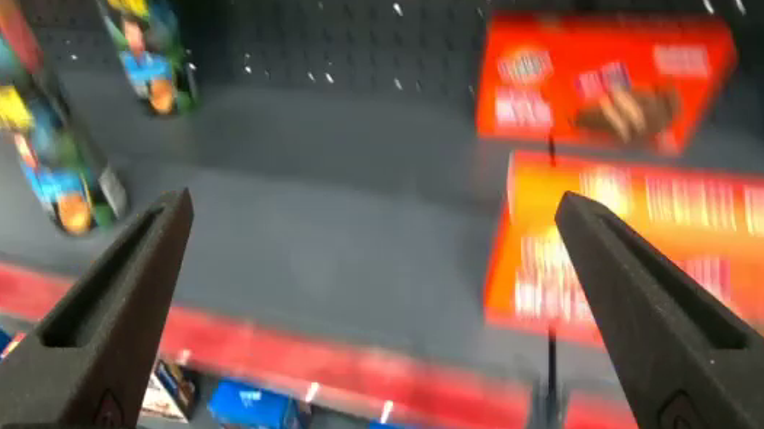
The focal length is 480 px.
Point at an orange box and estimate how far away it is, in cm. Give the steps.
Position in the image: (597, 80)
Edges: (605, 144), (606, 19)
Apparent size = √((606 - 605)² + (144 - 19)²) = 125 px
Physical size ≈ 10.9 cm
Depth = focal length · physical size / apparent size = 480 · 10.9 / 125 = 41.9 cm
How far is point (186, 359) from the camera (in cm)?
36.5
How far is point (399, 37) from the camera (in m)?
0.47
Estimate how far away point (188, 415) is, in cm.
68.7
